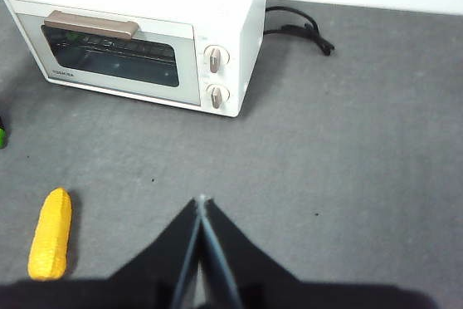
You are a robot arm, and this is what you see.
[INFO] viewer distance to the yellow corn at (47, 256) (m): 0.473
